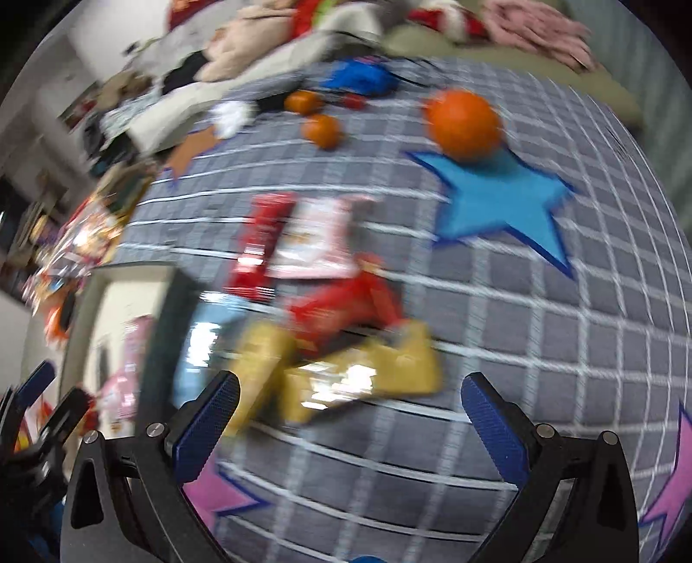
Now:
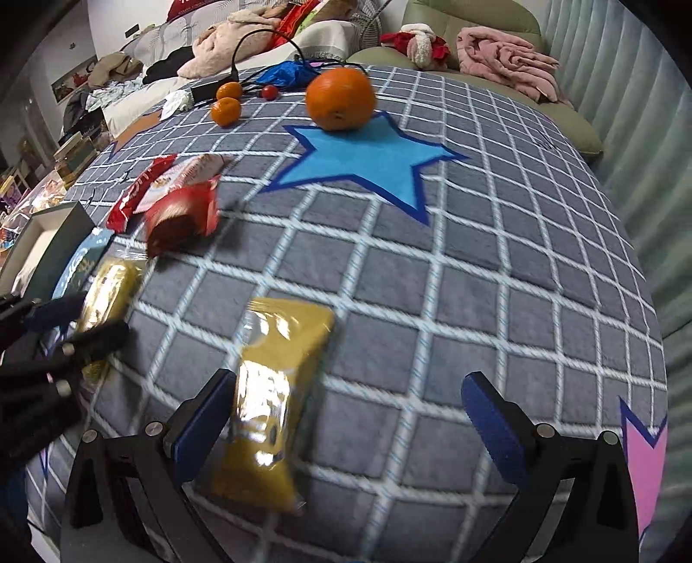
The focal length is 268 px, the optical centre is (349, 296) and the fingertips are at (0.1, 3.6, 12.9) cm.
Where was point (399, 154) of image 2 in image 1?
[529, 191]
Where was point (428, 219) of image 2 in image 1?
[574, 274]
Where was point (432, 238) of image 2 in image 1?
[579, 294]
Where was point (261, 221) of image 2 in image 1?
[448, 288]
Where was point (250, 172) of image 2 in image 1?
[401, 218]
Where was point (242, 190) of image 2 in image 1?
[407, 245]
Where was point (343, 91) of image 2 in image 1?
[481, 121]
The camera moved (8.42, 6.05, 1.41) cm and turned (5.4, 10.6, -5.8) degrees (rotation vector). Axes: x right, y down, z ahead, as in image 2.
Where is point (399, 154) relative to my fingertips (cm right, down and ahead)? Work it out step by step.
In image 1: (529, 191)
Lens distortion: noticeable, but triangulation still works here
With the camera's turn undone = (529, 191) rotated by (-5.4, -10.6, 5.8) degrees = (468, 242)
Disparity in y = 242 - 154 = 88 px
Pixels from centre = 242 - 296 = -54 px
Depth = (focal length * move down - pixels from centre * move ahead) / disparity = (268 * 6.05 - (-54) * 1.41) / 88 = (1621.4 - (-76.14)) / 88 = 1697.54 / 88 = 19.3 cm
Right of the camera ≈ 4.1 cm
Down from the camera ≈ -11.5 cm
Offset = (right, down, depth) - fingertips = (4.1, -11.5, 19.3) - (0.1, 3.6, 12.9) = (4.0, -15.1, 6.4) cm
Would closing now pinch that exact spot? no
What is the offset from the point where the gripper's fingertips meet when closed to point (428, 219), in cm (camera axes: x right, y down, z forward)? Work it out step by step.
In image 1: (574, 274)
Lens distortion: noticeable, but triangulation still works here
With the camera's turn undone = (574, 274) rotated by (-5.4, -10.6, 5.8) degrees = (500, 318)
Disparity in y = 318 - 219 = 99 px
Pixels from centre = 318 - 296 = 22 px
Depth = (focal length * move down - pixels from centre * move ahead) / disparity = (268 * 6.05 - 22 * 1.41) / 99 = (1621.4 - 31.02) / 99 = 1590.38 / 99 = 16.1 cm
Right of the camera ≈ 5.1 cm
Down from the camera ≈ -4.9 cm
Offset = (right, down, depth) - fingertips = (5.1, -4.9, 16.1) - (0.1, 3.6, 12.9) = (5.0, -8.5, 3.2) cm
Would closing now pinch that exact spot? no
